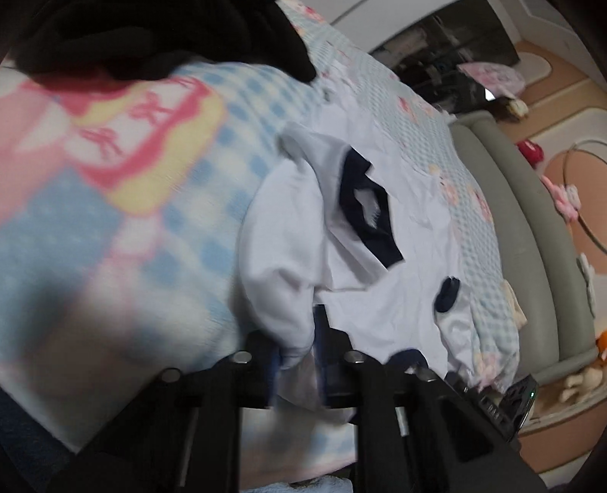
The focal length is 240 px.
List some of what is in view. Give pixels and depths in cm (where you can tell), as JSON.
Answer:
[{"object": "white T-shirt", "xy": [378, 288], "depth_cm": 17.2}, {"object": "navy collar", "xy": [409, 357]}, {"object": "checked blanket", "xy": [111, 233], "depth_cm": 5.9}]

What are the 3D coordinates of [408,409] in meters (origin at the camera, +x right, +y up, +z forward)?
(0.036, -0.055, 0.060)

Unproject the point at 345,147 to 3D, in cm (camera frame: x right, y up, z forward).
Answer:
(2.7, 6.2, 13.7)

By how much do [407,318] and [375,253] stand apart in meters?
0.087

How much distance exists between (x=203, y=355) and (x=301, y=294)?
5.0 centimetres

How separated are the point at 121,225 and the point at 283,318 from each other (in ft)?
0.233

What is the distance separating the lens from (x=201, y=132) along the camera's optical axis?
0.105 metres

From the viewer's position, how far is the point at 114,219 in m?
0.061

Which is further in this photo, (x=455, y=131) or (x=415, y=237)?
(x=455, y=131)

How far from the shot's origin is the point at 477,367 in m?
0.310

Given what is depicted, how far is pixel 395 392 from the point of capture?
0.064m

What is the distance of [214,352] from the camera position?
79 mm

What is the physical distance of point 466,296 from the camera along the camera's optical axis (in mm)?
297

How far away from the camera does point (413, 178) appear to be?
42.1cm

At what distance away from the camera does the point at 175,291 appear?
0.074 meters

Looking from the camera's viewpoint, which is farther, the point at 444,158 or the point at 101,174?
the point at 444,158

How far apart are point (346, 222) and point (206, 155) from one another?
0.291 ft

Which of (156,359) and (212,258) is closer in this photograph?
(156,359)
